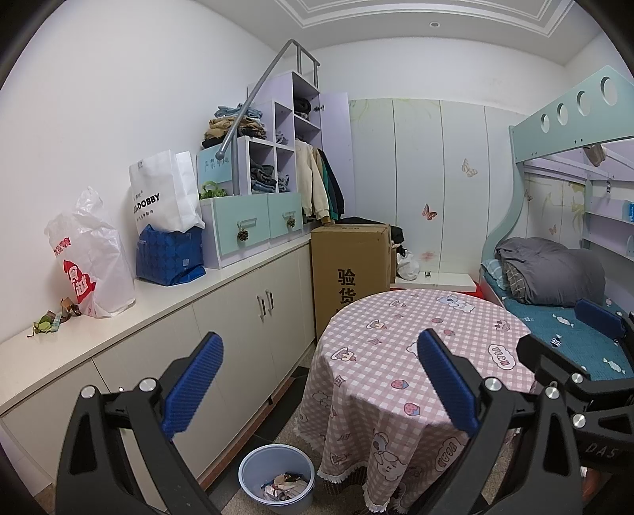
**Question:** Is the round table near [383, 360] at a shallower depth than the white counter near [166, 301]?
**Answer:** yes

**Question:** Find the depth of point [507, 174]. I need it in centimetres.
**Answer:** 143.5

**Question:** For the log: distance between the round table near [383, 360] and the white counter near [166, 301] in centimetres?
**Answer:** 64.1

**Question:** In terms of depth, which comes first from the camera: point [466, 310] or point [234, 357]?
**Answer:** point [466, 310]

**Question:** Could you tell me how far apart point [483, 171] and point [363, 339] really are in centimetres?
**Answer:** 180.9

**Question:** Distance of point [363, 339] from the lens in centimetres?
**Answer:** 55.4

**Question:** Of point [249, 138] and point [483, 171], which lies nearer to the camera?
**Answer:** point [249, 138]

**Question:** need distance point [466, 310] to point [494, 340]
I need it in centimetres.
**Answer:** 17.2

